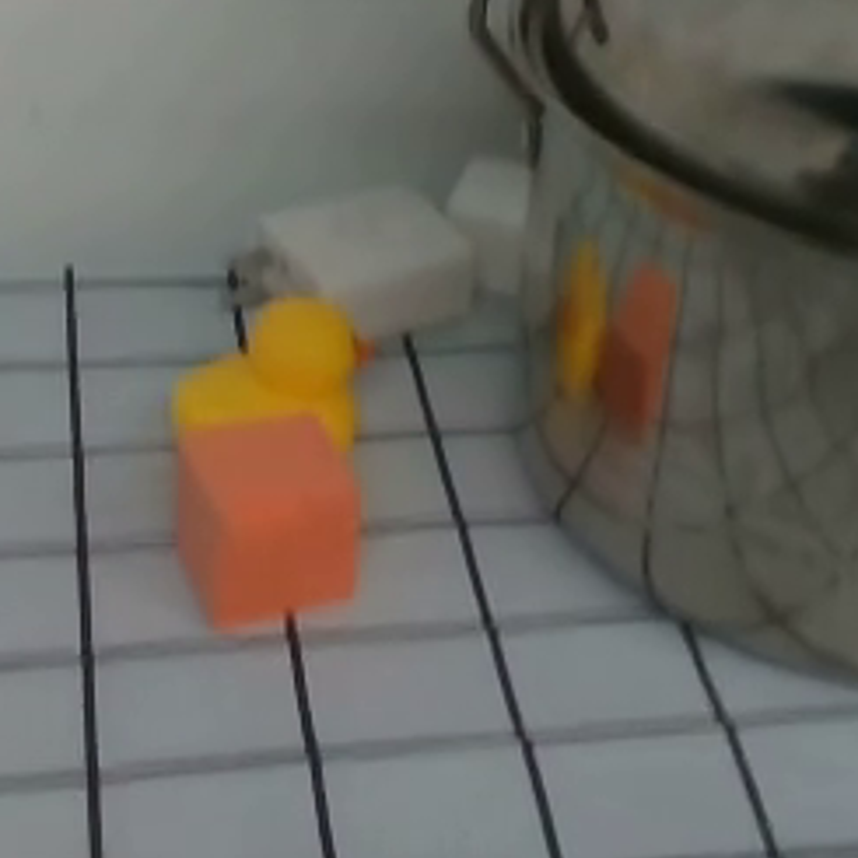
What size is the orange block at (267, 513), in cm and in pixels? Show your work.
Actual size ≈ 4.8 cm
Opposite edges: (256, 420), (280, 615)
Apparent size = √((280 − 256)² + (615 − 420)²) = 196 px
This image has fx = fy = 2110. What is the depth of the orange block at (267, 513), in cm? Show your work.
Distance from the camera = focal length × actual size ÷ apparent size = 2110 × 4.8 ÷ 196 = 51.7 cm
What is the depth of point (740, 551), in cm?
51.2
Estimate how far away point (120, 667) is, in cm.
49.3
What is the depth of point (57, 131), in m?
0.625
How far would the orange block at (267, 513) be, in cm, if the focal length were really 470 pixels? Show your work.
Distance from the camera = focal length × actual size ÷ apparent size = 470 × 4.8 ÷ 196 = 11.5 cm
